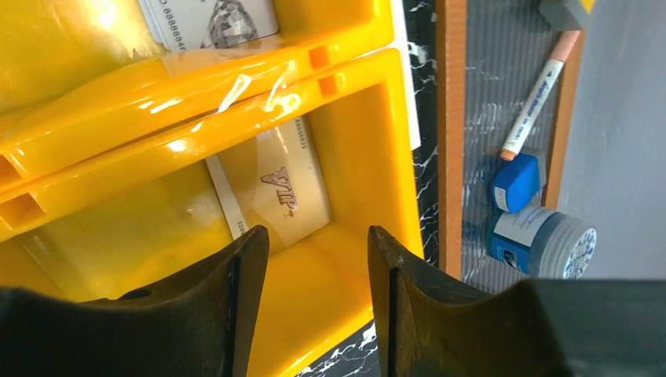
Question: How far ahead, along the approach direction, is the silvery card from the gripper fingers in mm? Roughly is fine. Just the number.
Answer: 76

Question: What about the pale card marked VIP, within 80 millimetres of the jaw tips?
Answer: Yes

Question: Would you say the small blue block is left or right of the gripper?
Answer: right

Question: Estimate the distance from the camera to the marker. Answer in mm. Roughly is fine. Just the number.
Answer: 288

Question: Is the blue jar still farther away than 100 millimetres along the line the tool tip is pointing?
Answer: No

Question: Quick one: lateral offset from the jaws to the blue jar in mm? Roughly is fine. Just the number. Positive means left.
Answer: -187

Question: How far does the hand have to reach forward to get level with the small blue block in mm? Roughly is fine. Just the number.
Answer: 110

